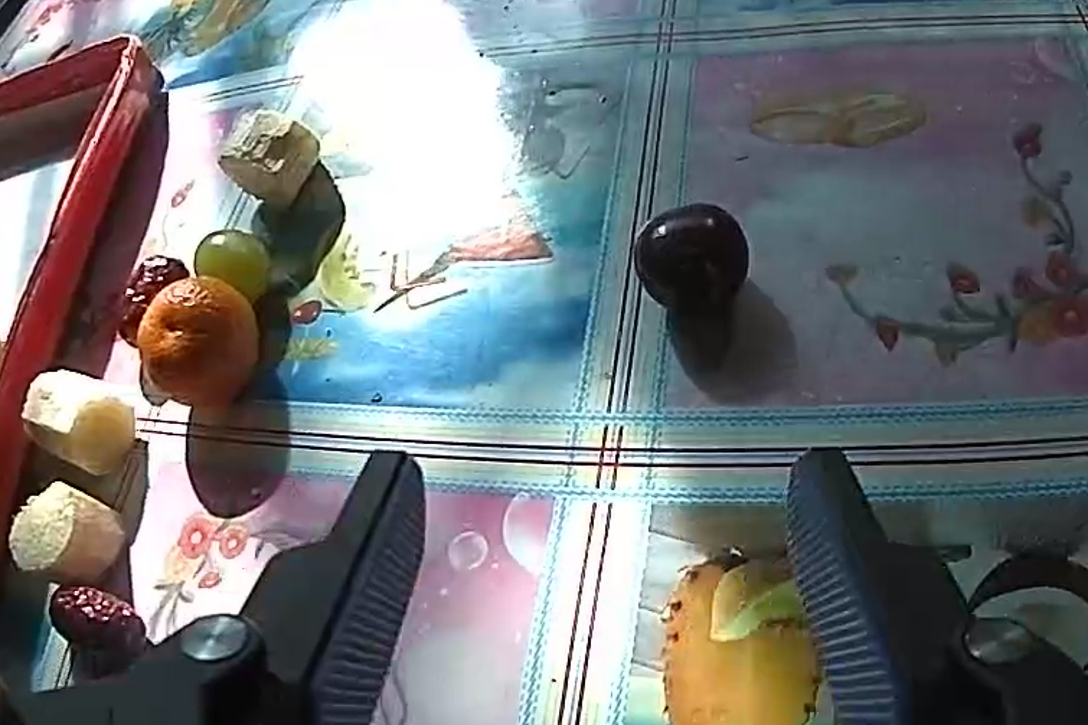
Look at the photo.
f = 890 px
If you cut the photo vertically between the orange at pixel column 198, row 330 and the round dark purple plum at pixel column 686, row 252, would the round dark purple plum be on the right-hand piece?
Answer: Yes
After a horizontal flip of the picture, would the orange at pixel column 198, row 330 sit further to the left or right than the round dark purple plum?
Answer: Right
